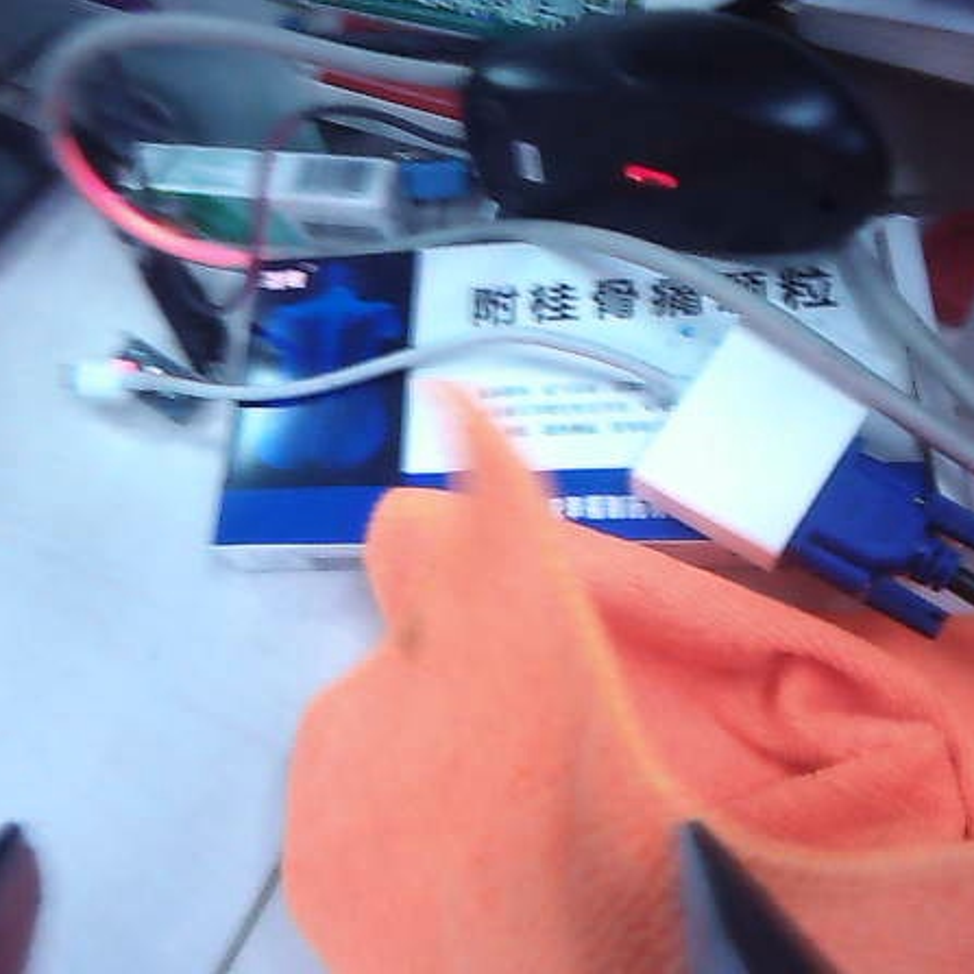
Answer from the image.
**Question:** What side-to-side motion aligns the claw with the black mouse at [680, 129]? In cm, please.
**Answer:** Right 6.3 centimetres

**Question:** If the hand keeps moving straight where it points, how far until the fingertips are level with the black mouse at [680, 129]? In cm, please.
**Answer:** 19.1 centimetres

